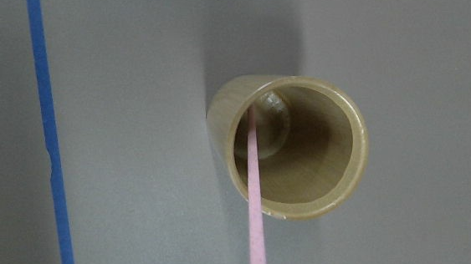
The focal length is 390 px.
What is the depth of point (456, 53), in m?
0.36
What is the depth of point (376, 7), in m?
0.34
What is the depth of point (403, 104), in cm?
35.7
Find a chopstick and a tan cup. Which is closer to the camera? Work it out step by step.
Chopstick: at (256, 224), depth ~ 18.4 cm
Tan cup: at (327, 190), depth ~ 22.7 cm
Depths: 18.4 < 22.7
Answer: chopstick
